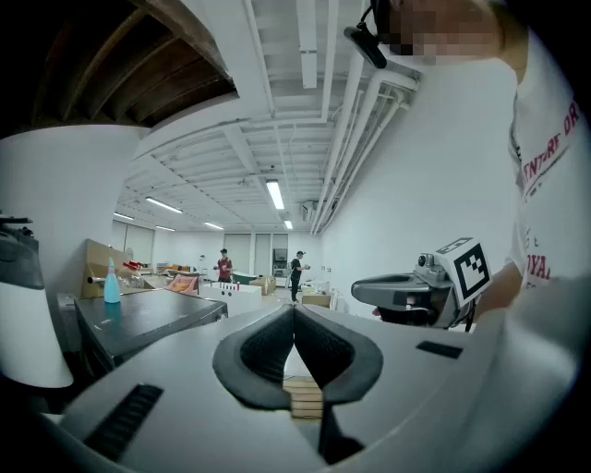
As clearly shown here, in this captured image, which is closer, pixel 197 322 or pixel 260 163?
pixel 197 322

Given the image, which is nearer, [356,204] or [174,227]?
[356,204]

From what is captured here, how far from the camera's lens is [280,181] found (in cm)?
259.4

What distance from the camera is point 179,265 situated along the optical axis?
4.166 meters

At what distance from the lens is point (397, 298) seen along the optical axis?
141 millimetres

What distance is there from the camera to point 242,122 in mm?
1085

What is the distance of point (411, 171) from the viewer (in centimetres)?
87.8

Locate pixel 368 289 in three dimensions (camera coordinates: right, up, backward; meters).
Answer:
(0.097, -0.068, -0.160)

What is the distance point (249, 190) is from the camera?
3.026 meters

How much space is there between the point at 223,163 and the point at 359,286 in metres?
2.604

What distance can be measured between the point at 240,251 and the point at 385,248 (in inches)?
179.62

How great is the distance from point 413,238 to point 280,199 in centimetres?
224.5

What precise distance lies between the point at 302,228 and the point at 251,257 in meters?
2.045

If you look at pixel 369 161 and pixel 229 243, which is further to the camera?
pixel 229 243

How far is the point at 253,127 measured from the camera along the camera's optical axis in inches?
57.47

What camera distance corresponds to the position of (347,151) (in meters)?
1.423

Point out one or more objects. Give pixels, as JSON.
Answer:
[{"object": "blue bottle", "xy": [112, 282]}]

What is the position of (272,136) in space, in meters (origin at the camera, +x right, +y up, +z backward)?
(-0.260, 1.311, -1.579)
